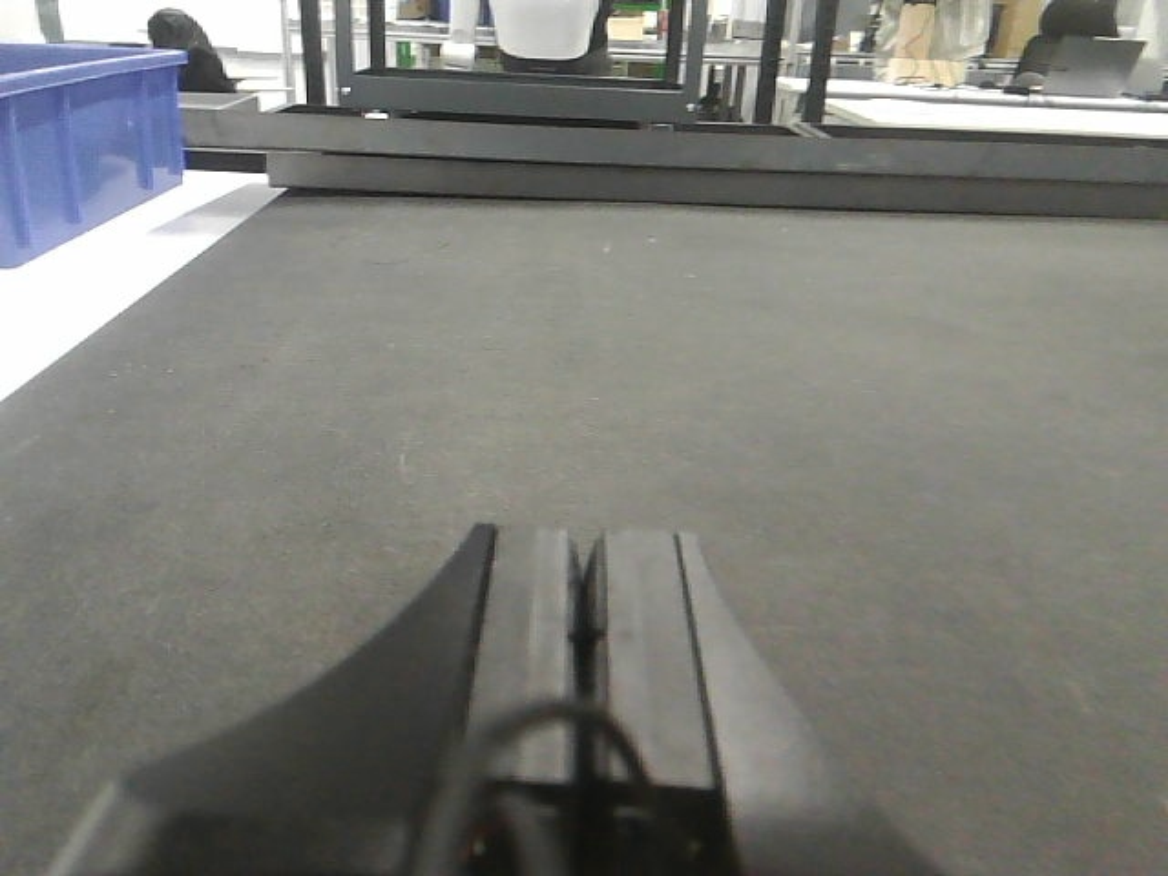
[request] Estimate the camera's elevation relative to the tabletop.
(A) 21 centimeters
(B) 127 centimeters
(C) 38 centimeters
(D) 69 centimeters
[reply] A
